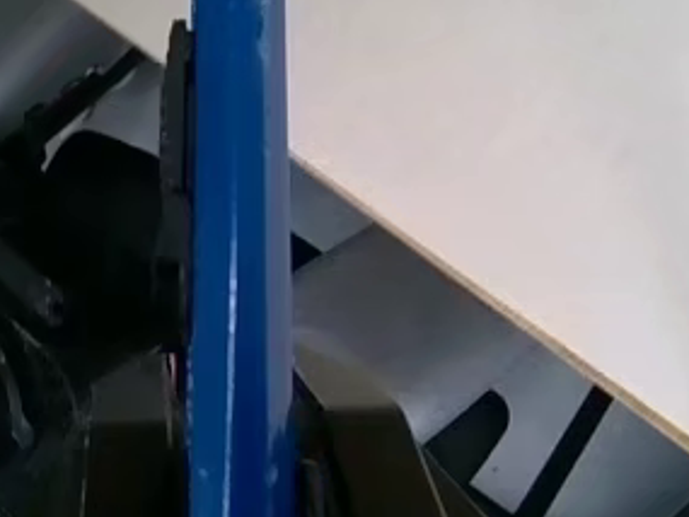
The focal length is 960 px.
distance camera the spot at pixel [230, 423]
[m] approx. 0.067 meters
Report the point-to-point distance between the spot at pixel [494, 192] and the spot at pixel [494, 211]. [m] approx. 0.004 meters
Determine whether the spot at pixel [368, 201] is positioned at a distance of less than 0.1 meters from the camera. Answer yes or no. no
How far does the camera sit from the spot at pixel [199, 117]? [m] approx. 0.073 meters
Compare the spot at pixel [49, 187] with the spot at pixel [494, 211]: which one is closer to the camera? the spot at pixel [494, 211]
